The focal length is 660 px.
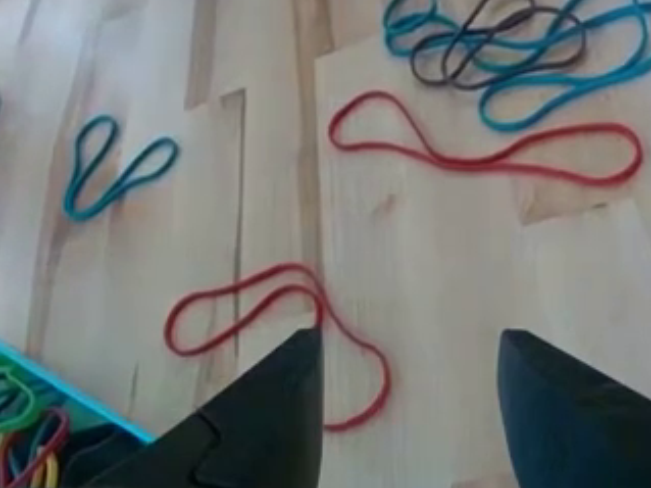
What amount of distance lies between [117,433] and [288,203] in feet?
0.422

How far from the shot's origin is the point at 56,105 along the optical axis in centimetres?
46.6

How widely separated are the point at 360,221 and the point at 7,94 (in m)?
0.343

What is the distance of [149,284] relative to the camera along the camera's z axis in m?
0.338

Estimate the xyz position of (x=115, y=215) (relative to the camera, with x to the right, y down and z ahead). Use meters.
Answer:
(-0.118, -0.016, 0.377)

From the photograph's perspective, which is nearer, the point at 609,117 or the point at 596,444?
the point at 596,444

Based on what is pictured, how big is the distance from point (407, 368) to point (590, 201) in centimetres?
9.7

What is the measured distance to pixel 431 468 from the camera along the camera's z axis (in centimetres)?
23.1

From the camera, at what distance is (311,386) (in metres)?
0.088

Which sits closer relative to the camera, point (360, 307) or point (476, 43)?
point (360, 307)

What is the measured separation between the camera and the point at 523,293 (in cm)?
24.7

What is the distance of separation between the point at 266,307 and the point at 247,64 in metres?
0.166

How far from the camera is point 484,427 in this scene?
9.02 inches

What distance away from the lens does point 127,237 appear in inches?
14.31

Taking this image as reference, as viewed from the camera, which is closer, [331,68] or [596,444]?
[596,444]

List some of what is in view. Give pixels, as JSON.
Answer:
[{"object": "red band", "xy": [274, 297]}]

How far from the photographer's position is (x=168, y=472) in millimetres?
62

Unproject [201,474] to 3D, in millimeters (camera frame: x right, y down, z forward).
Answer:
(-11, 21, 61)
